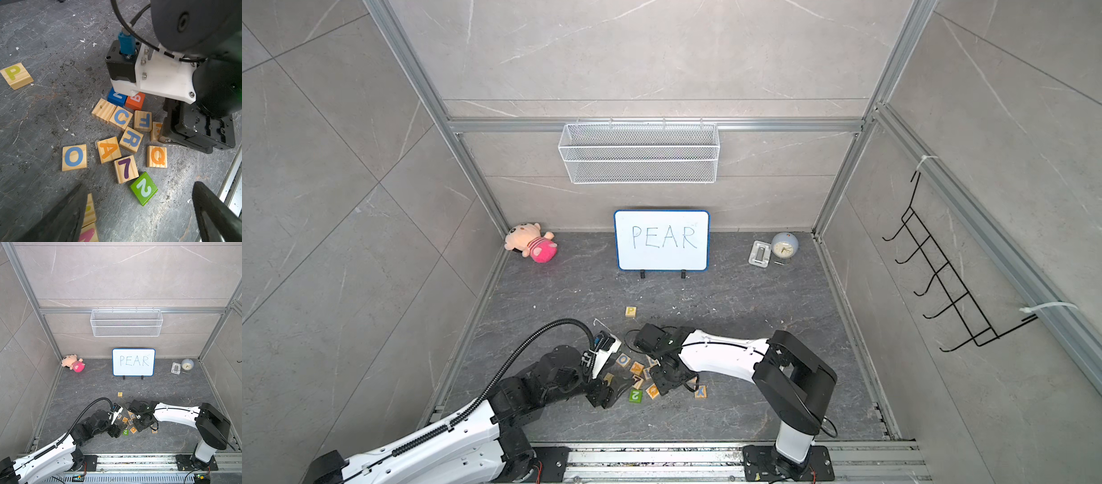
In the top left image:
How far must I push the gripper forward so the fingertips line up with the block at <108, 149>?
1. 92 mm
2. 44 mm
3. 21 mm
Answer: 1
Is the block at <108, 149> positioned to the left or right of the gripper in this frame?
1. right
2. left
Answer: 2
